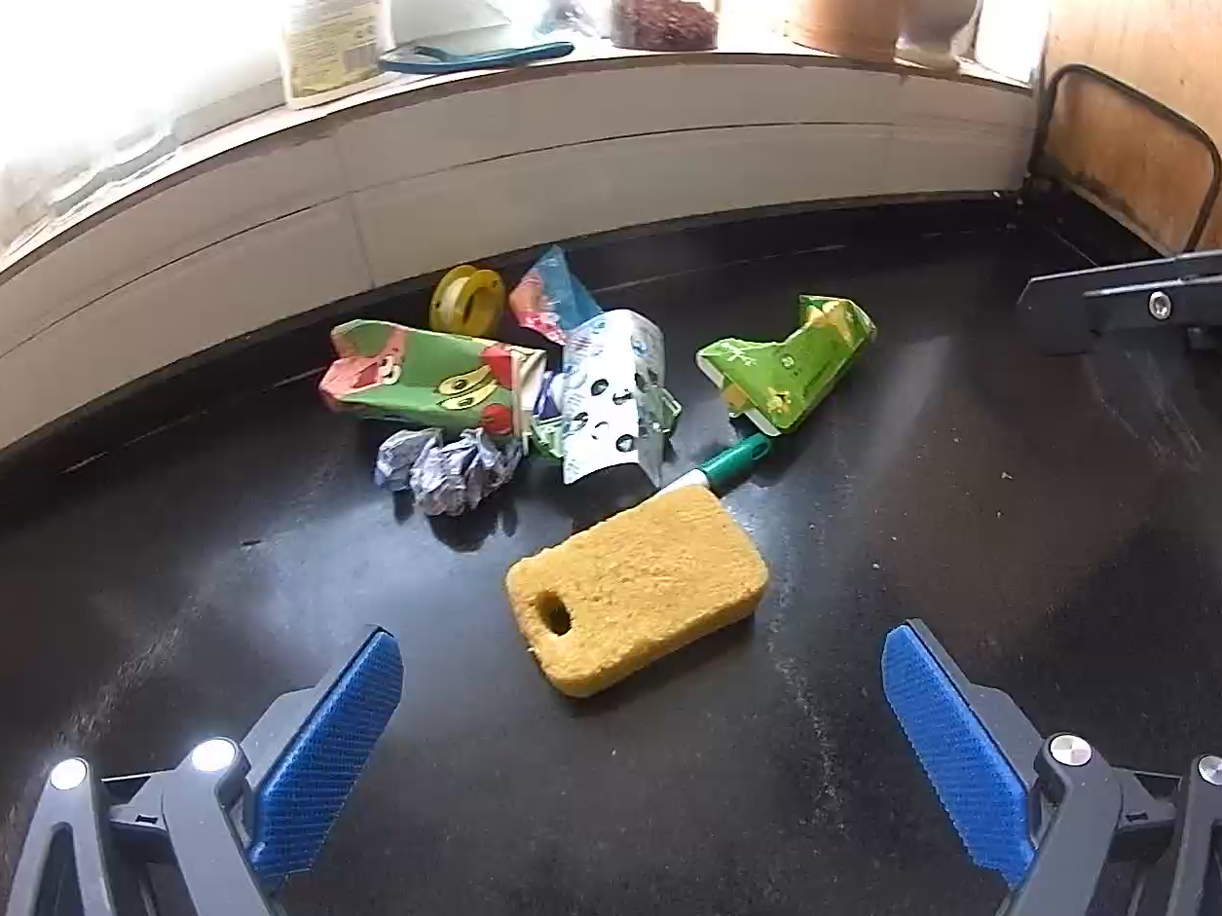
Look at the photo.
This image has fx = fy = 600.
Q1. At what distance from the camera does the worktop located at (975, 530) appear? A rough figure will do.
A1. 295 millimetres

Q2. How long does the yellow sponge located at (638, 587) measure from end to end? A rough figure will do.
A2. 105 millimetres

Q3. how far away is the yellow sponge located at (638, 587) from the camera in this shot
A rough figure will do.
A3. 241 millimetres

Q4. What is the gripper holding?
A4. Nothing; its fingers are open and empty.

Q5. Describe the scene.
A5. A yellow sponge with a hole near one end lies on a dark, shiny countertop between two blue-padded gripper fingers. Behind it are crumpled paper, colourful empty packaging, a yellow spool and something with a green end. A tiled wall and a bright windowsill holding containers and a blue-handled item are in the background.

